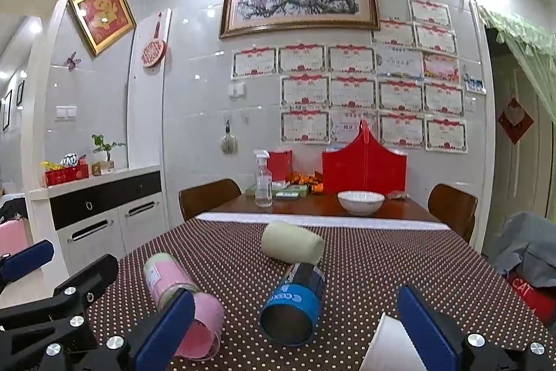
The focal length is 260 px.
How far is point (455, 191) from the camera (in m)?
0.96
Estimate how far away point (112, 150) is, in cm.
140.6
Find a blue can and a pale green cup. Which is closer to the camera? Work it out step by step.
Blue can: at (292, 308), depth ≈ 27.1 cm
Pale green cup: at (292, 243), depth ≈ 47.1 cm
Comparison: 27.1 < 47.1
Closer to the camera: blue can
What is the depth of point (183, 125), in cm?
147.4
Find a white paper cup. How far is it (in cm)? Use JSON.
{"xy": [393, 358], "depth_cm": 19.3}
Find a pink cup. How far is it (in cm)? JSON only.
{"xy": [203, 329], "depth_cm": 25.9}
